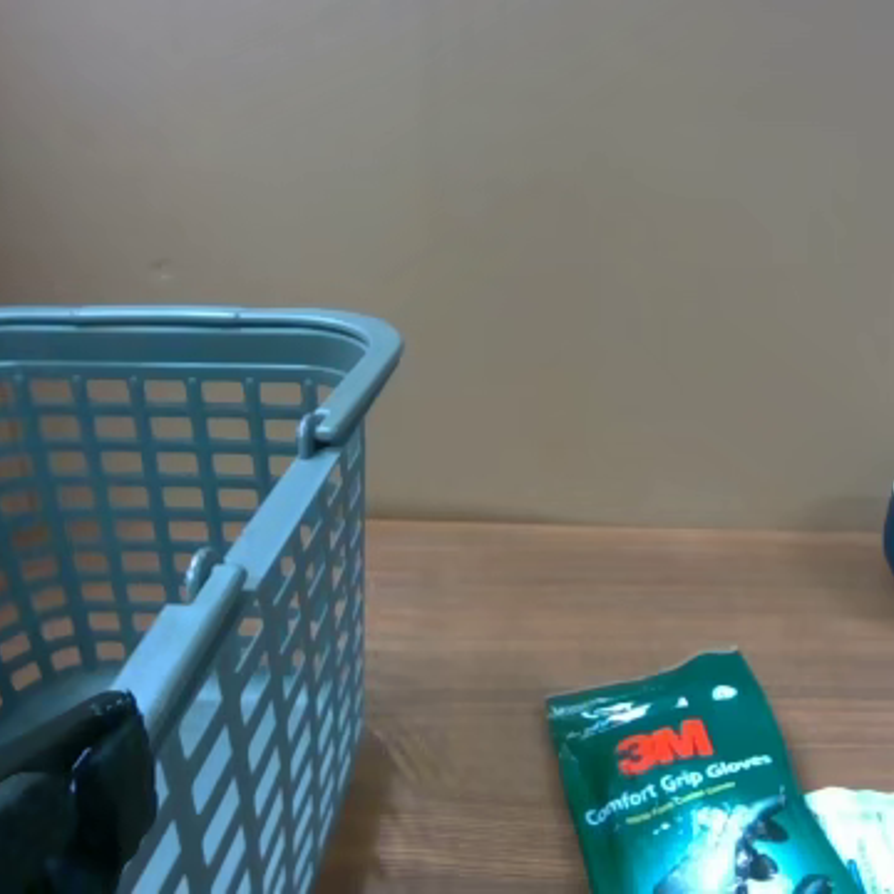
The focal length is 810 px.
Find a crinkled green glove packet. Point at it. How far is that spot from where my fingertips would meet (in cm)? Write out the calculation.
Where the fingertips would meet: at (533, 734), depth ≈ 9.5 cm
Crinkled green glove packet: at (696, 823), depth ≈ 43.5 cm
Ahead = object depth - fingertip depth = 43.5 - 9.5 = 34.0 cm
Right of the fingertips ≈ 8.5 cm
Down from the fingertips ≈ 16.9 cm
Straight-line distance = sqrt(ahead^2 + right^2 + down^2) = sqrt(34.0^2 + 8.5^2 + 16.9^2) = 38.9 cm
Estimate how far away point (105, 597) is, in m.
0.538
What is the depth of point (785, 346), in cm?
70.3
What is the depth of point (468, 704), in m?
0.569
